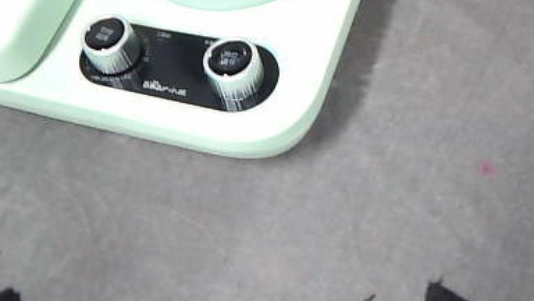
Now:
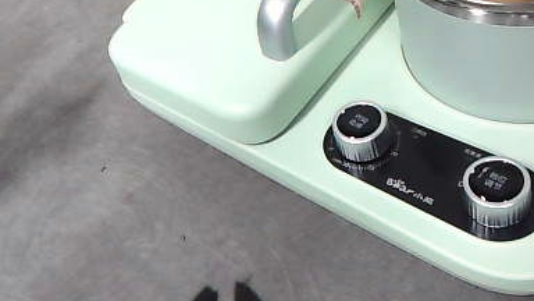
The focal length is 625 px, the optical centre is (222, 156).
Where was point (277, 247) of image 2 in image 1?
[62, 179]
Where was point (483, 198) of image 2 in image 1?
[223, 76]
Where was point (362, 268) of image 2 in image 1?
[144, 175]
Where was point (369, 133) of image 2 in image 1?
[115, 42]
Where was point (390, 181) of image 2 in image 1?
[146, 84]
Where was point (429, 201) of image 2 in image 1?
[182, 92]
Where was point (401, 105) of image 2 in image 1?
[143, 15]
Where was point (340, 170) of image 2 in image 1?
[100, 86]
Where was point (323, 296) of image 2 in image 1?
[114, 210]
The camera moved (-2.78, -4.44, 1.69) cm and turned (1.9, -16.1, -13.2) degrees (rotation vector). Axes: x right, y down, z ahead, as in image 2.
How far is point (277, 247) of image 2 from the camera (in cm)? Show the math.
Same point in image 1: (62, 179)
Lens distortion: small
Without the rotation = (62, 179) rotated by (-1.9, 16.1, 13.2) degrees = (236, 183)
Disparity in y = 183 − 247 = -64 px
Pixels from centre = 183 − 156 = 27 px
Depth = (focal length × move down − pixels from centre × move ahead) / disparity = (625 × (-4.44) − 27 × 1.69) / (-64) = (-2775 − 45.63) / (-64) = -2820.63 / (-64) = 44.1 cm
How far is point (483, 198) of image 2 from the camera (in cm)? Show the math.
Same point in image 1: (223, 76)
Lens distortion: small
Without the rotation = (223, 76) rotated by (-1.9, 16.1, 13.2) degrees = (419, 117)
Disparity in y = 117 − 198 = -81 px
Pixels from centre = 117 − 156 = -39 px
Depth = (focal length × move down − pixels from centre × move ahead) / disparity = (625 × (-4.44) − (-39) × 1.69) / (-81) = (-2775 − (-65.91)) / (-81) = -2709.09 / (-81) = 33.4 cm
